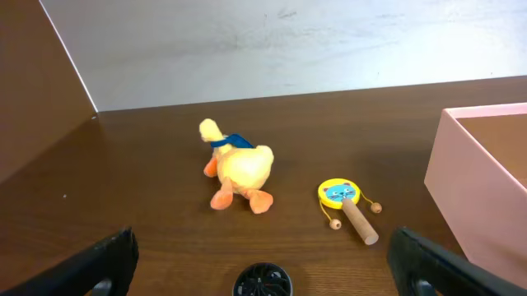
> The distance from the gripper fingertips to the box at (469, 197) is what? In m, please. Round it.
0.24 m
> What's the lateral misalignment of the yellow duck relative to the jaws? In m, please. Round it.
left: 0.03 m
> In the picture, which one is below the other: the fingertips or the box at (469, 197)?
the fingertips
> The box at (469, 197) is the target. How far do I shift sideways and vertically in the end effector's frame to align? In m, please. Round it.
right: 0.19 m, then down: 0.07 m
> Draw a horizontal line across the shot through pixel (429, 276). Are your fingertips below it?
no
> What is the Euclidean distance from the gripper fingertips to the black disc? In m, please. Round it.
0.16 m
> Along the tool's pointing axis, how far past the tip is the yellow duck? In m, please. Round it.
0.22 m
